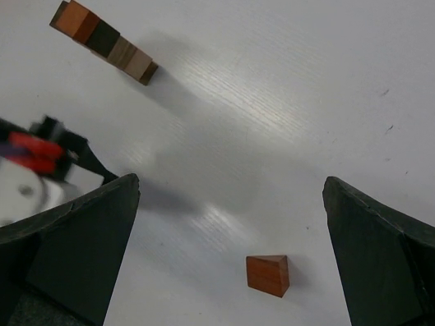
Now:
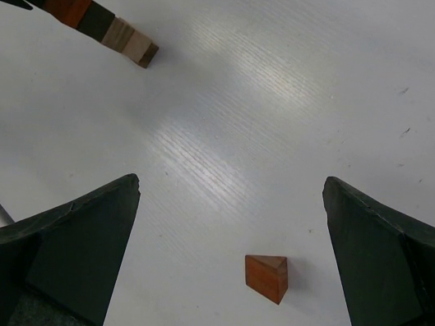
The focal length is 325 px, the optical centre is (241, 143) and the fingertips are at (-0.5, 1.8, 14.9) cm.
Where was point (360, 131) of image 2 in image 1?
[348, 131]
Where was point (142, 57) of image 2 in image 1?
[143, 75]
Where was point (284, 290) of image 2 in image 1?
[286, 285]
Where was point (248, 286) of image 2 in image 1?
[250, 286]
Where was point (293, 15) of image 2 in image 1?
[281, 32]
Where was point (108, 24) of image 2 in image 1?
[113, 41]
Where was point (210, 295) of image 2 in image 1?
[212, 299]
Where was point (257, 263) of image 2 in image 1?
[259, 261]
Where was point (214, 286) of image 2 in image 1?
[216, 291]
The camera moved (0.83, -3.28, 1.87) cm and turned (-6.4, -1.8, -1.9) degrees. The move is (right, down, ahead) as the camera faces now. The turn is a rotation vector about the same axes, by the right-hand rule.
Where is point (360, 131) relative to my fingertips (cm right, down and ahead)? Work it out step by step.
In image 1: (348, 131)
Lens distortion: small
Without the rotation = (348, 131) rotated by (6.4, 1.8, 1.9) degrees = (362, 98)
Parallax in y = 98 − 131 = -33 px
Pixels from centre = 98 − 143 = -45 px
Depth = (focal length × move down − pixels from centre × move ahead) ÷ parallax = (325 × (-3.28) − (-45) × 1.87) ÷ (-33) = (-1066 − (-84.15)) ÷ (-33) = -981.85 ÷ (-33) = 29.8 cm
Right of the camera = (x − centre x) × depth ÷ focal length = (360 − 241) × 29.8 ÷ 325 = 10.9 cm
Down from the camera = (y − centre y) × depth ÷ focal length = (131 − 143) × 29.8 ÷ 325 = -1.1 cm
From the fingertips = (right, down, depth) − fingertips = (10.9, -1.1, 29.8) − (-0.5, 1.8, 14.9) = (11.4, -2.9, 14.9) cm
If I closed now, would that point be between the fingertips? no
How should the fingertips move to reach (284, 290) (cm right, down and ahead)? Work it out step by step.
In image 1: (286, 285)
Lens distortion: small
Without the rotation = (286, 285) rotated by (6.4, 1.8, 1.9) degrees = (290, 246)
Parallax in y = 246 − 290 = -44 px
Pixels from centre = 246 − 143 = 103 px
Depth = (focal length × move down − pixels from centre × move ahead) ÷ parallax = (325 × (-3.28) − 103 × 1.87) ÷ (-44) = (-1066 − 192.61) ÷ (-44) = -1258.61 ÷ (-44) = 28.6 cm
Right of the camera ≈ 3.8 cm
Down from the camera ≈ 13.1 cm
From the fingertips = (right, down, depth) − fingertips = (3.8, 13.1, 28.6) − (-0.5, 1.8, 14.9) = (4.3, 11.3, 13.7) cm
If I closed now, would that point be between the fingertips? no
